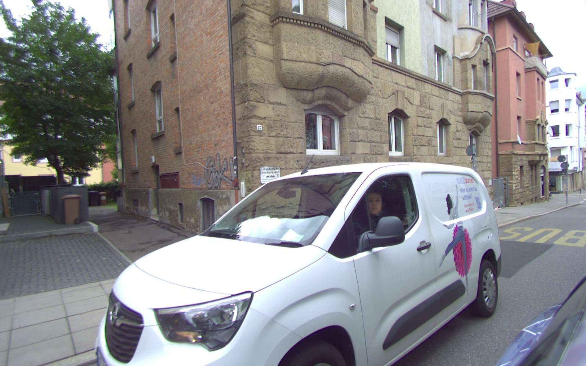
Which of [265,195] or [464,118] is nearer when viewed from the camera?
[265,195]

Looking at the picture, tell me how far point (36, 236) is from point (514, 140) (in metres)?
27.1

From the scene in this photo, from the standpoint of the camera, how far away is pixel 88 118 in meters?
17.7

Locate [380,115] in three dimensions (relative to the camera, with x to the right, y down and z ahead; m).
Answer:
(3.15, -2.11, 10.43)

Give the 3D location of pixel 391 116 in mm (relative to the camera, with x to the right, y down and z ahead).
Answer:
(4038, -2413, 11957)

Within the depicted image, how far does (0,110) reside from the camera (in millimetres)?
15112

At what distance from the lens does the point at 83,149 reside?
1776cm

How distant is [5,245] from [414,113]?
1341 cm

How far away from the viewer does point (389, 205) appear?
3.04 metres

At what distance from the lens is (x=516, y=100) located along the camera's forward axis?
73.3ft

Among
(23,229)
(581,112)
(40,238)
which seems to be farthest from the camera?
(581,112)

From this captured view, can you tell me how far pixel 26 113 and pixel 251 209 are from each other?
1683 centimetres

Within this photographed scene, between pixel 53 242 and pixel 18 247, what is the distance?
0.66 meters

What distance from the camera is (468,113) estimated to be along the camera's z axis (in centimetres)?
1535

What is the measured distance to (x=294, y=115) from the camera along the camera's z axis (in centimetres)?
779

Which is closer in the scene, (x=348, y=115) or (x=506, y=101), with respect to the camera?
(x=348, y=115)

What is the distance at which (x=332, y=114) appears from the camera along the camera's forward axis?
9.28 meters

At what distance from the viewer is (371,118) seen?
33.2ft

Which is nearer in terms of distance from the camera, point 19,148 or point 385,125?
point 385,125

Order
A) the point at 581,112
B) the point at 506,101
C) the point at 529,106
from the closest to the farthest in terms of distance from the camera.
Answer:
the point at 506,101
the point at 529,106
the point at 581,112

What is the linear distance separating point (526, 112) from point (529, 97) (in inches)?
51.2

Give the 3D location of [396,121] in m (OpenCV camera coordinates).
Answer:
(4.38, -2.27, 12.37)

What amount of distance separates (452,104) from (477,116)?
232cm
